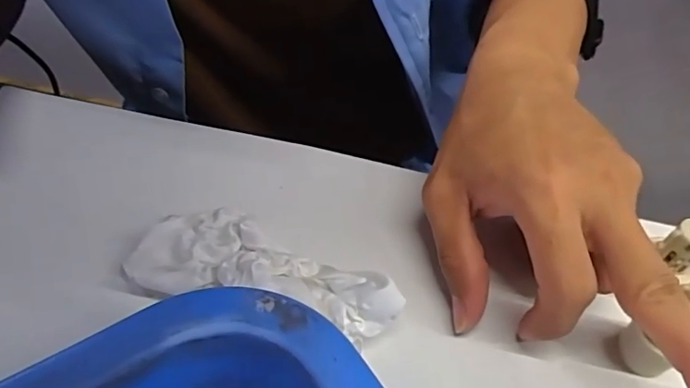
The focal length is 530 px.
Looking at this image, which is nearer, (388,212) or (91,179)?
(388,212)

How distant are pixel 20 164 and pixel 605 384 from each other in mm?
305

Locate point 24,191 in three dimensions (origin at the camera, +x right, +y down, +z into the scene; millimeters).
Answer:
(-173, -1, 284)

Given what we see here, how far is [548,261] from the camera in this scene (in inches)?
7.37

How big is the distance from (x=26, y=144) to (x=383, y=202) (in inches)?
7.82

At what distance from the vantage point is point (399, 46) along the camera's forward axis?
278 millimetres

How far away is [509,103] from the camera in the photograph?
0.735 ft

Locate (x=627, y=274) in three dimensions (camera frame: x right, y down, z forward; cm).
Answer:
(9.7, 2.8, 18.1)

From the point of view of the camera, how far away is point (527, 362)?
216mm

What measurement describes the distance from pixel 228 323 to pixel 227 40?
0.200 meters

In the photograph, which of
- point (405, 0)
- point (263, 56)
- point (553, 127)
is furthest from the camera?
point (263, 56)

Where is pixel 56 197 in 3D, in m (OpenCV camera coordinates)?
(-0.160, 0.002, 0.291)

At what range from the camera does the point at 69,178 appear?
0.968 feet

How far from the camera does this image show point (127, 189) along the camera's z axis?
0.303 m

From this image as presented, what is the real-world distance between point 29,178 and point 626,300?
0.958ft

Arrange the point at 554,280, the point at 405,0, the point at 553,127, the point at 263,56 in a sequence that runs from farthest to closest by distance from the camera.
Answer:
the point at 263,56 → the point at 405,0 → the point at 553,127 → the point at 554,280

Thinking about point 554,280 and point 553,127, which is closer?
point 554,280

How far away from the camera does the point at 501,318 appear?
0.745 feet

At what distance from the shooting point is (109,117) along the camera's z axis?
302mm

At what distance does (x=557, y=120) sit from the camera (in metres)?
0.210

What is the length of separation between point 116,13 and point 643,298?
0.935 feet

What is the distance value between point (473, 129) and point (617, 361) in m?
0.113

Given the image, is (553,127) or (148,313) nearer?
(148,313)
